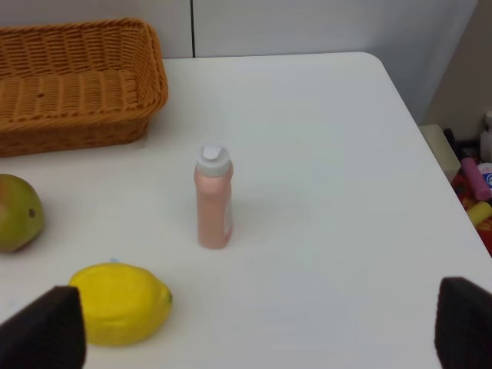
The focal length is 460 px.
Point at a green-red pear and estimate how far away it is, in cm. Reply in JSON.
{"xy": [17, 211], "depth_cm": 41.0}
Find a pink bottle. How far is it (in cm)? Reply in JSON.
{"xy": [214, 198], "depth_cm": 40.7}
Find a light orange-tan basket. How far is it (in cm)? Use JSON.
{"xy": [78, 85], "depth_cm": 60.7}
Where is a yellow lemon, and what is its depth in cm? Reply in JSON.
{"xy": [124, 302], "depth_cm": 35.0}
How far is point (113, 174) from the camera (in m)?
0.504
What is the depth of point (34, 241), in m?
0.442
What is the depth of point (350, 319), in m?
0.410
